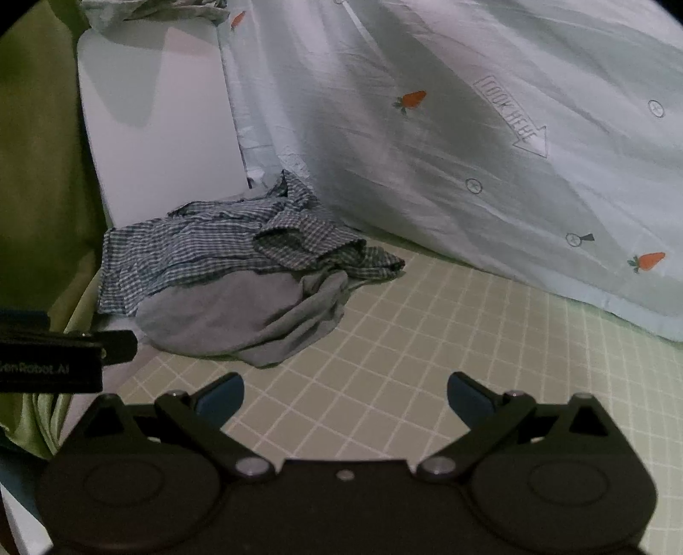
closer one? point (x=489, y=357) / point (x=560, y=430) point (x=560, y=430)
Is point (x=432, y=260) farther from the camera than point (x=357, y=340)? yes
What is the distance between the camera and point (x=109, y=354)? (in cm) around 12.9 centimeters
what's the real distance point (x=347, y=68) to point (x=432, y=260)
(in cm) around 41.0 centimeters
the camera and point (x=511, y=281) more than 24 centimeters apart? yes
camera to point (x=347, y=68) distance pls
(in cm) around 48.3 centimeters
